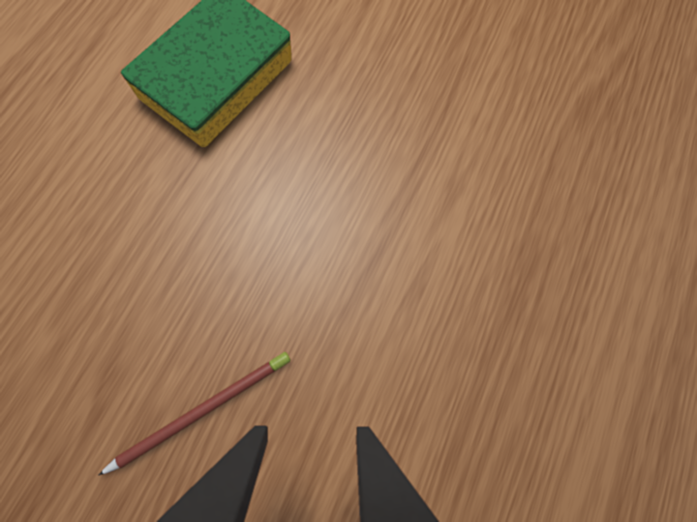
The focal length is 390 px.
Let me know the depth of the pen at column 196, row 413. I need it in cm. 22.3 cm
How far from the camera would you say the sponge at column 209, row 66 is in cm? 25.3 cm
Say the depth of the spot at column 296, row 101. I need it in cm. 28.3 cm
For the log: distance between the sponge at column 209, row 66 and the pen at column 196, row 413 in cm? 21.8 cm
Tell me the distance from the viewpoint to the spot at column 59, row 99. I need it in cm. 26.7 cm
